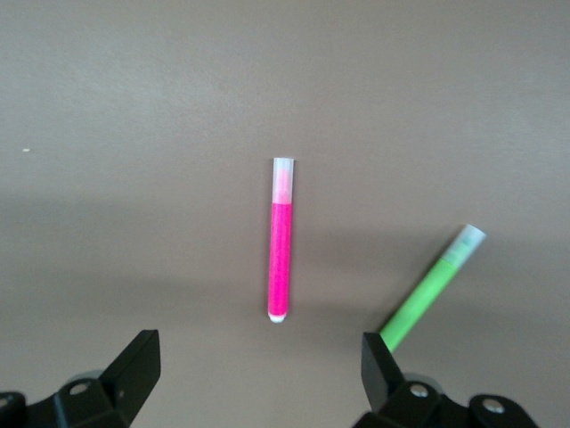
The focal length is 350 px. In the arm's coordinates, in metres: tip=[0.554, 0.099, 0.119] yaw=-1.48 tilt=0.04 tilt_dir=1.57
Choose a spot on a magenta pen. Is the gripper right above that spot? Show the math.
Magenta pen: pixel (280, 242)
Spot straight below the gripper: (278, 273)
Error right in the picture: about 0.003 m
Error up in the picture: about 0.026 m
Picture right, in the arm's axes = (cos(yaw), sin(yaw)) = (cos(-1.48), sin(-1.48)) = (0.091, -0.996)
Picture up, in the arm's axes = (-sin(yaw), cos(yaw)) = (0.996, 0.091)
Move = error right * picture right + error up * picture up = 0.003 * (0.091, -0.996) + 0.026 * (0.996, 0.091) = (0.026, -0.001) m
Target = tip + move = (0.554, 0.099) + (0.026, -0.001) = (0.580, 0.098) m
Distance to move = sqrt(0.026^2 + (-0.001)^2) = 0.026 m
Lined up (within 0.02 m)? 0.026 >= 0.02, so no
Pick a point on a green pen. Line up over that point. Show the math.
Green pen: pixel (432, 289)
Spot straight below the gripper: (278, 273)
Error right in the picture: about 0.124 m
Error up in the picture: about -0.013 m
Picture right, in the arm's axes = (cos(yaw), sin(yaw)) = (cos(-1.48), sin(-1.48)) = (0.091, -0.996)
Picture up, in the arm's axes = (-sin(yaw), cos(yaw)) = (0.996, 0.091)
Move = error right * picture right + error up * picture up = 0.124 * (0.091, -0.996) + (-0.013) * (0.996, 0.091) = (-0.002, -0.125) m
Target = tip + move = (0.554, 0.099) + (-0.002, -0.125) = (0.552, -0.026) m
Distance to move = sqrt((-0.002)^2 + (-0.125)^2) = 0.125 m
Lined up already (within 0.02 m)? 0.125 >= 0.02, so no
